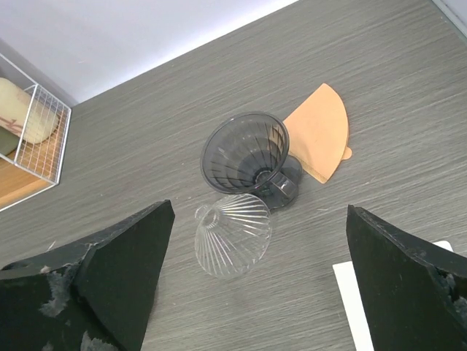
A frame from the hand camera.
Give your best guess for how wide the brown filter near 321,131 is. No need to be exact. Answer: 9 cm
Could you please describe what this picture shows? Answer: Two ribbed cones, one dark and one clear, sit on a wood-grain surface beside a tan paper filter, with a white wire basket at the left and two dark gripper fingers at the bottom.
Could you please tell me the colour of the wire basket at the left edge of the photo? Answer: The wire basket is white.
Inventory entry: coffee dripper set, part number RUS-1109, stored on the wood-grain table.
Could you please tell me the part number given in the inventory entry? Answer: The part number is RUS-1109.
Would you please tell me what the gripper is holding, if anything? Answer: The gripper is not holding anything between its fingers.
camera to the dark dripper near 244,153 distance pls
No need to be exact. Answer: 40 cm
